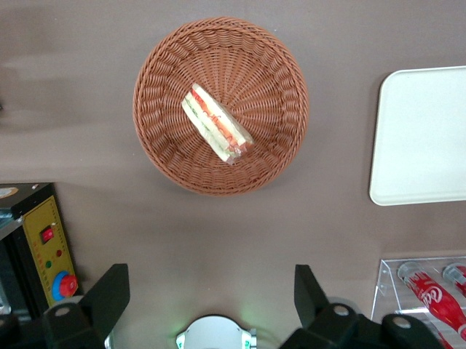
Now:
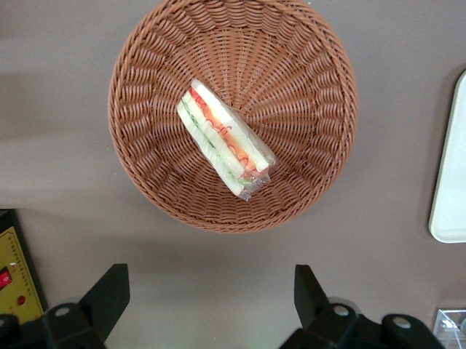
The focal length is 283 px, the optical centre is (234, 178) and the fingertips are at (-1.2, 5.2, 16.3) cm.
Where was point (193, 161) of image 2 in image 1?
[192, 143]
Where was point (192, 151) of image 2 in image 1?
[192, 136]
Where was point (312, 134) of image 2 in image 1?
[279, 123]
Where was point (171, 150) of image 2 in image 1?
[176, 135]
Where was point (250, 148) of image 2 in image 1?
[233, 130]
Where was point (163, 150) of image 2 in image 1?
[170, 135]
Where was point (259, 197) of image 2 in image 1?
[242, 170]
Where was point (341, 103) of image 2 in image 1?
[297, 100]
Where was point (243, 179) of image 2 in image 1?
[229, 150]
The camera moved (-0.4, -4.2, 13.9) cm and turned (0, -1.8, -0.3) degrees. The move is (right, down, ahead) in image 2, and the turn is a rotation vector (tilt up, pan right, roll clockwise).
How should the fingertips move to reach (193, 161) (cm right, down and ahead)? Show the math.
Match in image 1: (192, 143)
Lens distortion: small
Corrected for the turn = (192, 143) rotated by (0, 1.8, 0.3) degrees = (201, 143)
Shift in y = 143 - 161 = -18 px
Pixels from centre = 143 - 178 = -35 px
Depth = (focal length * move down - pixels from centre * move ahead) / shift = (283 * (-4.2) - (-35) * 13.9) / (-18) = (-1188.6 - (-486.5)) / (-18) = -702.1 / (-18) = 39.0 cm
Right of the camera = (x - centre x) * depth / focal length = (193 - 234) * 39.0 / 283 = -5.7 cm
Down from the camera = (y - centre y) * depth / focal length = (161 - 178) * 39.0 / 283 = -2.3 cm
From the fingertips = (right, down, depth) - fingertips = (-5.7, -2.3, 39.0) - (-1.2, 5.2, 16.3) = (-4.5, -7.5, 22.7) cm
Would the fingertips close on that exact spot? no
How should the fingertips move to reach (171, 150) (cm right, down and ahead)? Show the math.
Match in image 1: (176, 135)
Lens distortion: small
Corrected for the turn = (176, 135) rotated by (0, 1.8, 0.3) degrees = (185, 135)
Shift in y = 135 - 150 = -15 px
Pixels from centre = 135 - 178 = -43 px
Depth = (focal length * move down - pixels from centre * move ahead) / shift = (283 * (-4.2) - (-43) * 13.9) / (-15) = (-1188.6 - (-597.7)) / (-15) = -590.9 / (-15) = 39.4 cm
Right of the camera = (x - centre x) * depth / focal length = (171 - 234) * 39.4 / 283 = -8.8 cm
Down from the camera = (y - centre y) * depth / focal length = (150 - 178) * 39.4 / 283 = -3.9 cm
From the fingertips = (right, down, depth) - fingertips = (-8.8, -3.9, 39.4) - (-1.2, 5.2, 16.3) = (-7.6, -9.1, 23.1) cm
Would the fingertips close on that exact spot? no
